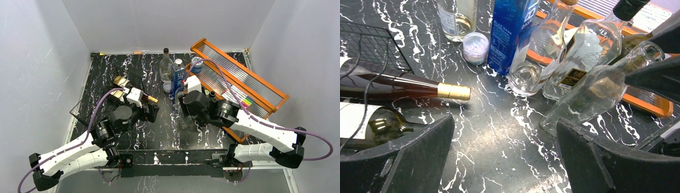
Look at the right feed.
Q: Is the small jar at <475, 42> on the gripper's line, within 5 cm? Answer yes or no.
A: no
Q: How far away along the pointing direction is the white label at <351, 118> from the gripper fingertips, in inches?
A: 2.3 in
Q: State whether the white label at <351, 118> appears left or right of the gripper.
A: left
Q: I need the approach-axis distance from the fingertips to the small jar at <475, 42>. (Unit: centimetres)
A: 27.4 cm
